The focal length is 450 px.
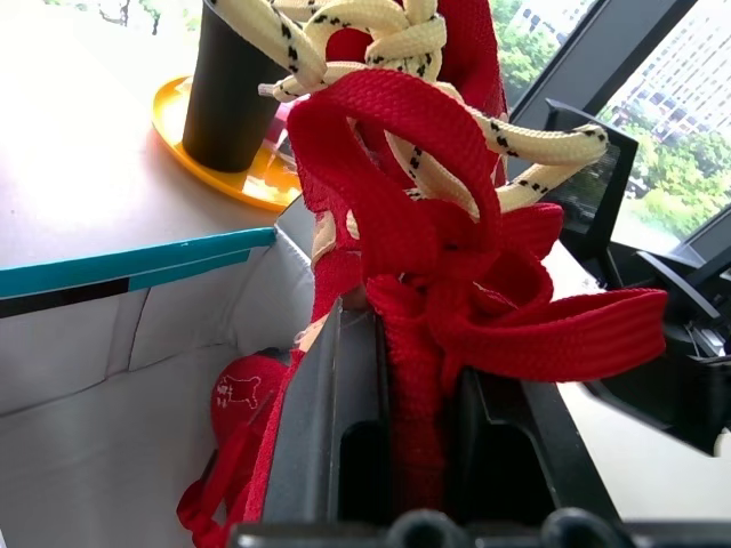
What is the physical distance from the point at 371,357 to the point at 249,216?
1.081 feet

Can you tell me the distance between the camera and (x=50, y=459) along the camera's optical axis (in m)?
0.191

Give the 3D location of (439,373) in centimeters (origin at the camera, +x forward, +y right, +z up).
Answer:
(6.6, 1.1, -1.5)

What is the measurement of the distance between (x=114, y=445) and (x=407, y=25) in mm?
216

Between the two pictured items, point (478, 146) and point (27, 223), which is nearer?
point (478, 146)

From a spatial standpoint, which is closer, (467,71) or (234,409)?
(467,71)

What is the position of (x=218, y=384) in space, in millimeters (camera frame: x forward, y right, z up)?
(221, -72, -54)

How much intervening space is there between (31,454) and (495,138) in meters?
0.223

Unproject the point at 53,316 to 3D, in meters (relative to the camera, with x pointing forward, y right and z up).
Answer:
(0.163, -0.114, -0.016)

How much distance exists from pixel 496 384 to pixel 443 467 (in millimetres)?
15

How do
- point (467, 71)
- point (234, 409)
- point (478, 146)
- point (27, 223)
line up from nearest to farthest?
1. point (478, 146)
2. point (467, 71)
3. point (234, 409)
4. point (27, 223)

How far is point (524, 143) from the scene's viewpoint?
0.242 feet

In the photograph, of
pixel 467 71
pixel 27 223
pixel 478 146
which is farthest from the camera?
pixel 27 223

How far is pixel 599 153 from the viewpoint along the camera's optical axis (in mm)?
77

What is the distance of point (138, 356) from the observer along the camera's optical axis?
222 mm

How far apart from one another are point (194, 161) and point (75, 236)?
123mm

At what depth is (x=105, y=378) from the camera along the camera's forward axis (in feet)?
0.714

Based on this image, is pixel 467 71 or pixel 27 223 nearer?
pixel 467 71

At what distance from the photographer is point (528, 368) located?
6.1cm

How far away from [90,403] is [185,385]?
44 mm

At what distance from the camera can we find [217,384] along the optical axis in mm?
222

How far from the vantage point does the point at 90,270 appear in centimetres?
15.8

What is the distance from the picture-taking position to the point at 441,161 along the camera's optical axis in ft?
0.207
